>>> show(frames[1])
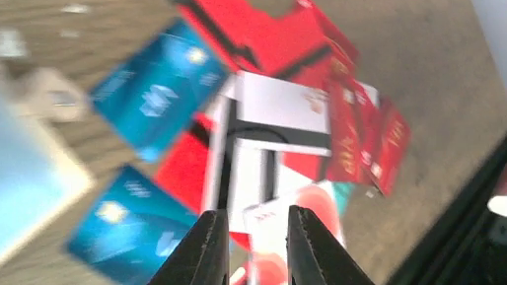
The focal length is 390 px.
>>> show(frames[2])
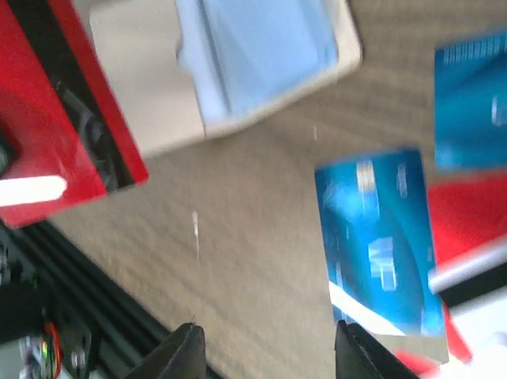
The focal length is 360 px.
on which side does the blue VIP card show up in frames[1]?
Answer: left
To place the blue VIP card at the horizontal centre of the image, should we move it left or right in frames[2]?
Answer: left
